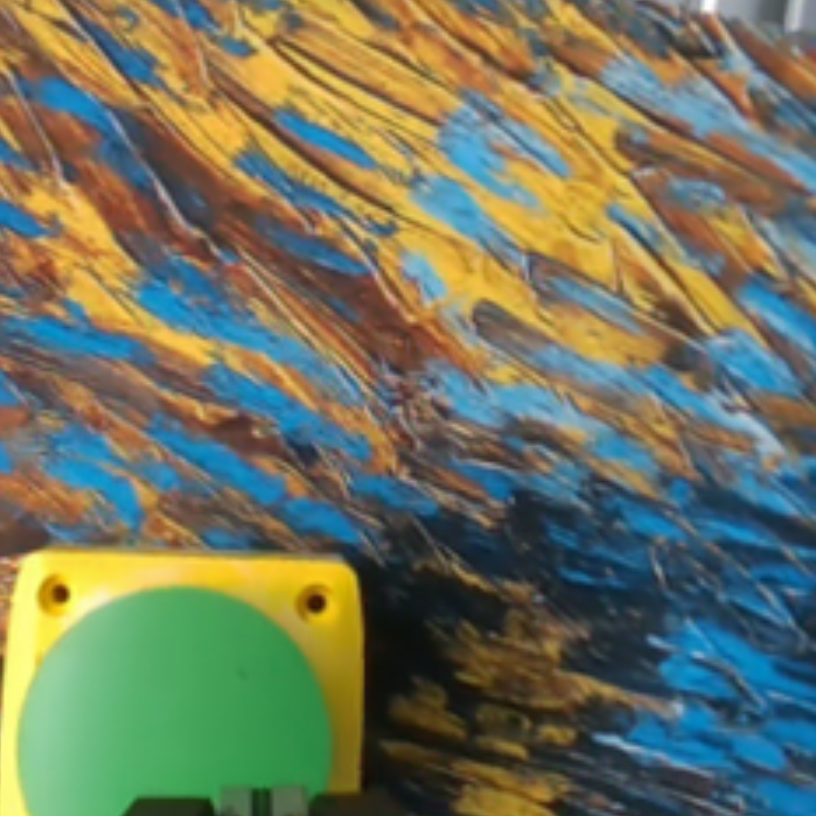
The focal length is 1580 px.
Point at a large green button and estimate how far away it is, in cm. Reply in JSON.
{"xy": [176, 709], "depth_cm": 30.0}
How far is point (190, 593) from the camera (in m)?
0.303
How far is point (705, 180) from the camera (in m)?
0.398
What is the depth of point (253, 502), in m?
0.389
